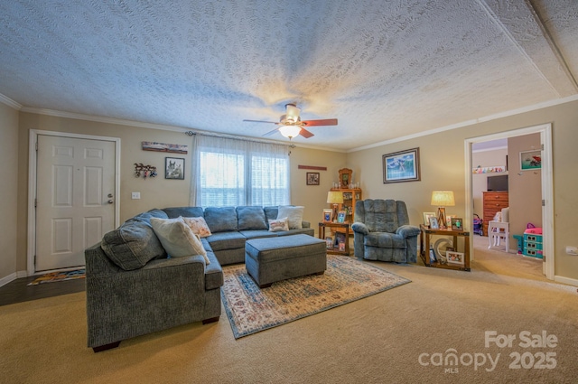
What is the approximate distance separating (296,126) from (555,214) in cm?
359

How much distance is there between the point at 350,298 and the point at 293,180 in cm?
321

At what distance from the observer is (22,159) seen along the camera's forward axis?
2904mm

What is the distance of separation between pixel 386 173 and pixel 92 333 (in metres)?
5.21

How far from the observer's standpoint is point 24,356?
4.92 feet

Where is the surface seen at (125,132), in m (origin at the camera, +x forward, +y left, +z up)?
(3.50, 2.78, 1.01)

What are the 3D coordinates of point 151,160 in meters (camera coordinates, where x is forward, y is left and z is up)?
(3.70, 2.46, 0.57)

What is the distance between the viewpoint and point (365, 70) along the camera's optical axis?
2.03 metres

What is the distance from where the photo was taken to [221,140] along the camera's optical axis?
420cm

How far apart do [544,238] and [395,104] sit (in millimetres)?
2742

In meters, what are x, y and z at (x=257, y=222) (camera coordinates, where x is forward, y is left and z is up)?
(4.09, 0.62, -0.61)

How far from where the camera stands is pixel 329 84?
2307 mm

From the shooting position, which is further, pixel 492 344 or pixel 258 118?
pixel 258 118

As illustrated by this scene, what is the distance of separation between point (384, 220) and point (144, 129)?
4.63 meters

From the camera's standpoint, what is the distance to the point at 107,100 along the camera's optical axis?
2740 millimetres

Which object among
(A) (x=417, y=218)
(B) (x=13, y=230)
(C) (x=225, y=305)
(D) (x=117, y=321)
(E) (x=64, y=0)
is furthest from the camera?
(A) (x=417, y=218)

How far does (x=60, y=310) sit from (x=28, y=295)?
0.77 metres

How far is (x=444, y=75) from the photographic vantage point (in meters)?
2.12

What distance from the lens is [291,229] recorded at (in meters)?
4.09

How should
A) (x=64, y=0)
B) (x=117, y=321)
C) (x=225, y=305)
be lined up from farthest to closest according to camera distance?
1. (x=225, y=305)
2. (x=117, y=321)
3. (x=64, y=0)

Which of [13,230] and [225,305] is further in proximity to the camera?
[13,230]

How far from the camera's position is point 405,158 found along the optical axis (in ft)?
14.6

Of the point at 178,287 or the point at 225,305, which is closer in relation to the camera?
the point at 178,287
